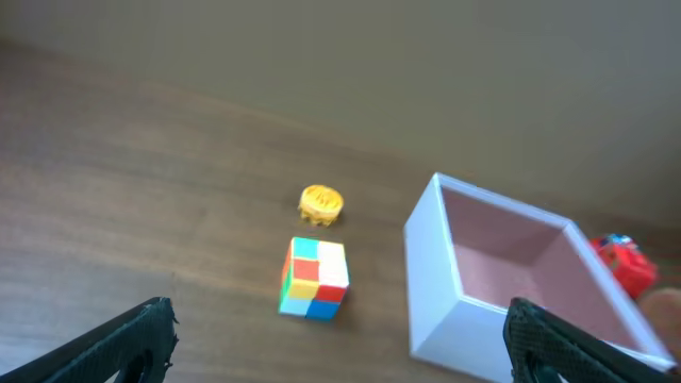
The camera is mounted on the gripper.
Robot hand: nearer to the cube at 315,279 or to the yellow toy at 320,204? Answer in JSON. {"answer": "cube"}
